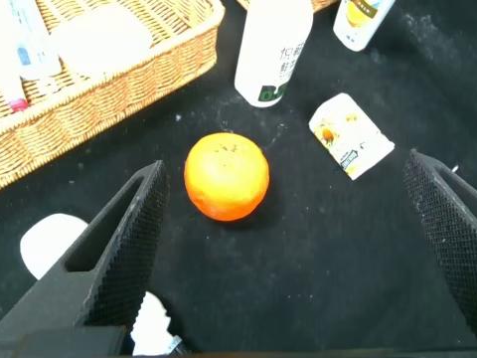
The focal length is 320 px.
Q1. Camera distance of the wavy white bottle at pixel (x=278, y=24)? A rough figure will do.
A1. Approx. 269 mm.

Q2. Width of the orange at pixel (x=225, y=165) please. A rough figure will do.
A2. Approx. 68 mm.

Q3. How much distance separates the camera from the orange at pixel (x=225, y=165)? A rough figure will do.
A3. Approx. 248 mm.

